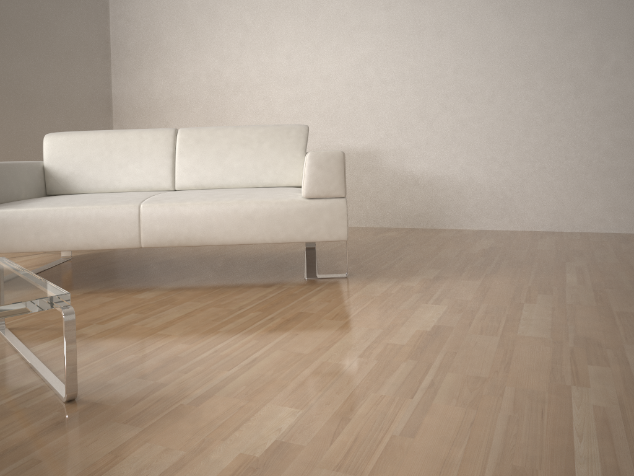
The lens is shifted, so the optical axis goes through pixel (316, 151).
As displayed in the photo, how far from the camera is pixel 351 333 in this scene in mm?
1694

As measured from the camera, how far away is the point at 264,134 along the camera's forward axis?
2.98 m

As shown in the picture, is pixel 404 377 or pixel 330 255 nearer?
pixel 404 377

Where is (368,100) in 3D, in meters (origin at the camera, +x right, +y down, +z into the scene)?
(0.39, -0.39, 4.13)

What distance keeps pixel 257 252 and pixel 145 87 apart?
2505mm

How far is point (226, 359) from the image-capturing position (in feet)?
4.94

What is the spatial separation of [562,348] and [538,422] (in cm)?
46

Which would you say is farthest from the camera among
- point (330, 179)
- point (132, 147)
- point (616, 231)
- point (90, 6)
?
point (90, 6)

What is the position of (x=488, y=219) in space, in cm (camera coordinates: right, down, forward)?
(120, 48, 378)

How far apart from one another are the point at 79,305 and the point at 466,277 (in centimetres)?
161

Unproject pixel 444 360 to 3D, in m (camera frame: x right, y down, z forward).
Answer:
(0.34, 0.56, 1.45)

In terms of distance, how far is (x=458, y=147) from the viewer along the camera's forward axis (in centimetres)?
386

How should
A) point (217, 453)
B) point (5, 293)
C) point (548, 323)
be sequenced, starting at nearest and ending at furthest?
point (217, 453), point (5, 293), point (548, 323)

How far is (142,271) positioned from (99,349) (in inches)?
45.9

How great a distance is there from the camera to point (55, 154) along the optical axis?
2.94 m

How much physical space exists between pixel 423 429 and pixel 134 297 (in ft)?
4.88

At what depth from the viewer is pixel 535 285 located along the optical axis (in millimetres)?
2206

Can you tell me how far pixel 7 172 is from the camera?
257cm

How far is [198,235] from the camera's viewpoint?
7.56 feet

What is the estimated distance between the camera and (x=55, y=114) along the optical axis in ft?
15.1

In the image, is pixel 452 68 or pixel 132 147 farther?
pixel 452 68

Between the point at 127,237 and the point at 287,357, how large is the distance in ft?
3.59

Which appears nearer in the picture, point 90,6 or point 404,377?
point 404,377
